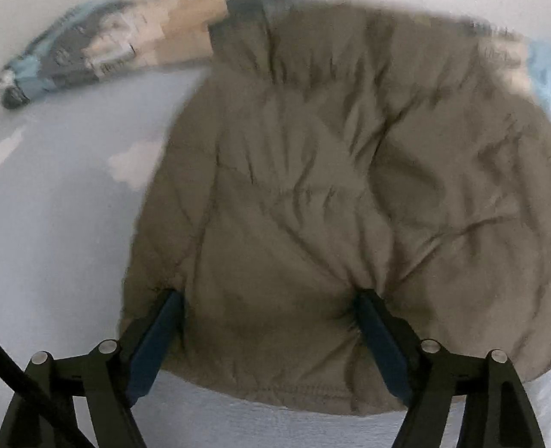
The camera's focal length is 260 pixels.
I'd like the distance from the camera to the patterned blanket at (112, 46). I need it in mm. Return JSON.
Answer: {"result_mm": 367}
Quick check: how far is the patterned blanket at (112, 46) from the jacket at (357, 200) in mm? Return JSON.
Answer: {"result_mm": 560}
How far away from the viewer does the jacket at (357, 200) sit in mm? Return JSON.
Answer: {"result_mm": 134}
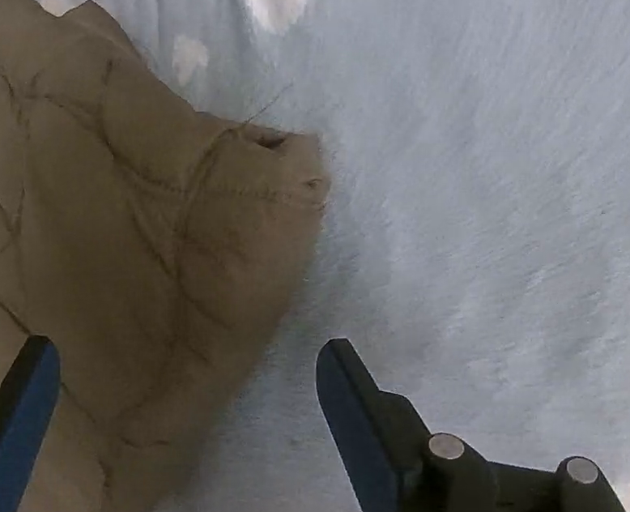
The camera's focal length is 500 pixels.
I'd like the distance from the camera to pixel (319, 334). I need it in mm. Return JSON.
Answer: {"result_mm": 181}
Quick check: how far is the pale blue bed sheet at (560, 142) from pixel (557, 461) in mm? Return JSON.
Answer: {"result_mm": 88}
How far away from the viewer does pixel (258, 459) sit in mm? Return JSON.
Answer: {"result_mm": 200}
